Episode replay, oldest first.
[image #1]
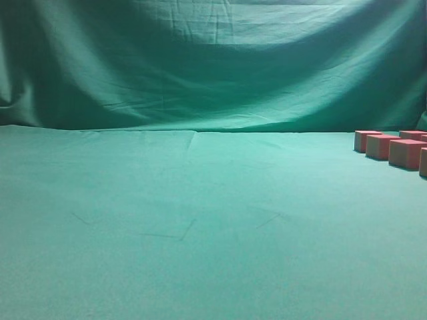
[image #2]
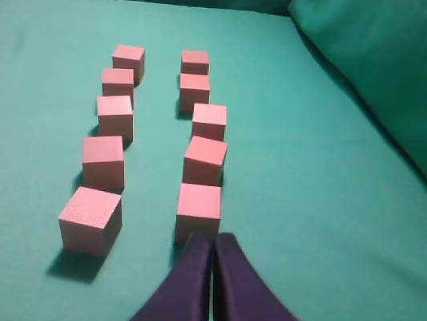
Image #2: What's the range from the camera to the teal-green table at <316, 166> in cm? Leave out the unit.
36.7
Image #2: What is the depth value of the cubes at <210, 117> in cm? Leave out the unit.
35.5
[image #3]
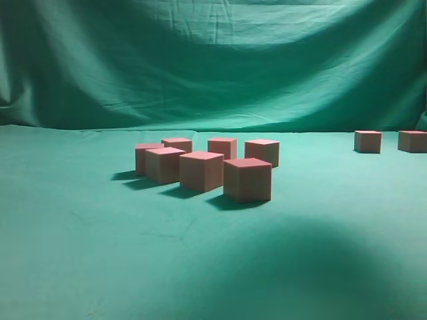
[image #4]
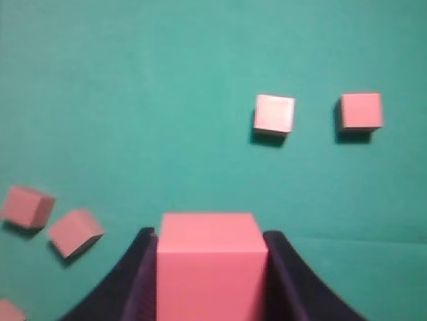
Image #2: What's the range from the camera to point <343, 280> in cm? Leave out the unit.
27.4
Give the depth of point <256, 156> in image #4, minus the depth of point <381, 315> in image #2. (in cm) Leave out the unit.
11.6
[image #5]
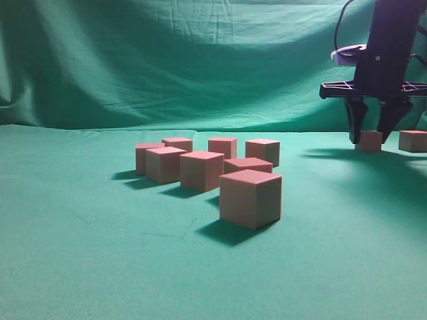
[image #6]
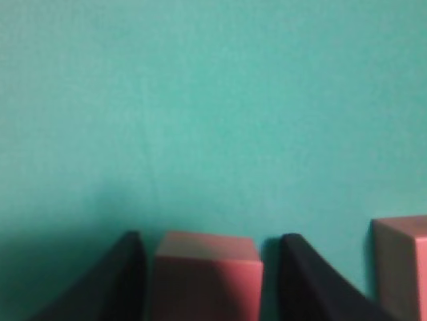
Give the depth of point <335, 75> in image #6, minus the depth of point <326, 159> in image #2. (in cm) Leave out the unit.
-24.6
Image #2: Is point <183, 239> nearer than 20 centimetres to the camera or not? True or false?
false
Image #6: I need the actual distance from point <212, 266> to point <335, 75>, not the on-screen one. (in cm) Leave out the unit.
7.4
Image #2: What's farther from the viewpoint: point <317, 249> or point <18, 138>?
point <18, 138>
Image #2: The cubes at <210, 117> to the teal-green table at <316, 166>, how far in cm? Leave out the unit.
10.9
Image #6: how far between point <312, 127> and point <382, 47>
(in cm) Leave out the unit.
3.5
